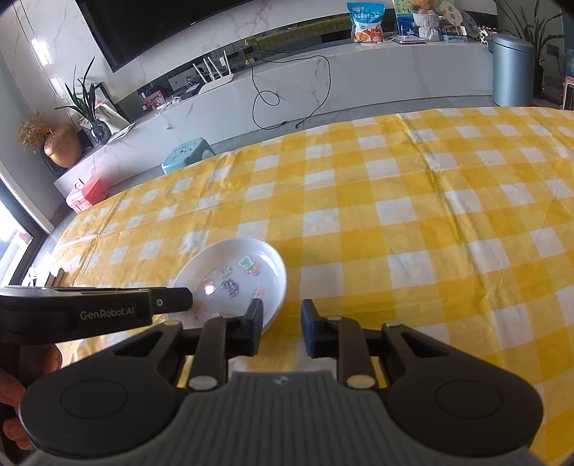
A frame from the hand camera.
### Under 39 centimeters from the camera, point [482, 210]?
Yes.

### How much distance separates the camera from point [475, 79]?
93.6 centimeters.

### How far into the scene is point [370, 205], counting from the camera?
21.1 centimeters.

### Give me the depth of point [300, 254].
20.2 centimeters.

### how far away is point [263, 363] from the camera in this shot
15.5 centimeters.

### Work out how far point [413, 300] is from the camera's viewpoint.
15.0 centimeters.

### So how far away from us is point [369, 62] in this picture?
99.9 centimeters.

